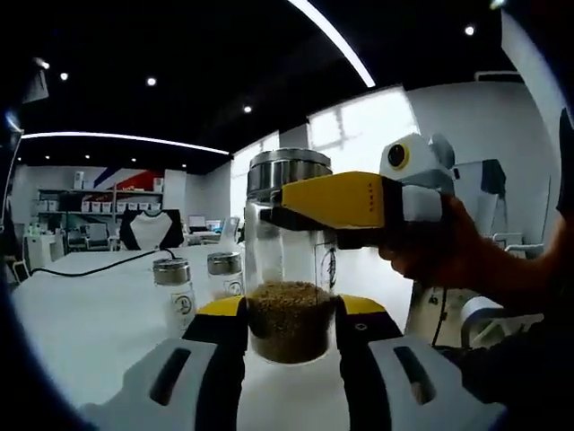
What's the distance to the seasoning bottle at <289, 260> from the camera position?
Approximately 8.8 centimeters.

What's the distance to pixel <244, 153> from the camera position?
Approximately 409.8 centimeters.

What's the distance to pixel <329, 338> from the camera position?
Approximately 9.2 centimeters.

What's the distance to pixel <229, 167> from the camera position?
Approximately 442.3 centimeters.

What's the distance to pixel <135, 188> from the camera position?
Approximately 356.9 centimeters.

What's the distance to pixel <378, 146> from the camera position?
Approximately 219.7 centimeters.

